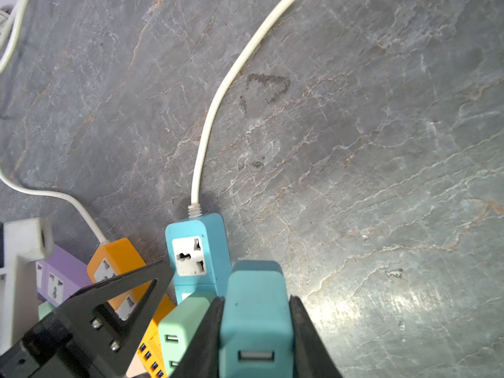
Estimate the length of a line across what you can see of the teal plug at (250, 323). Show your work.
Actual size ≈ 2.5 cm
Edge pixels: (220, 323), (292, 323)
Size in pixels = 292 − 220 = 72 px
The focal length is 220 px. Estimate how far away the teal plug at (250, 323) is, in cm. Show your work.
Depth = focal length × actual size ÷ size in pixels = 220 × 2.5 ÷ 72 = 7.6 cm
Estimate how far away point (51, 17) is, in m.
0.310
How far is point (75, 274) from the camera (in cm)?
28.9
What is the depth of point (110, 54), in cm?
27.0
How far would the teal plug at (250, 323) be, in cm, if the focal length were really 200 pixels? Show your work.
Depth = focal length × actual size ÷ size in pixels = 200 × 2.5 ÷ 72 = 6.9 cm
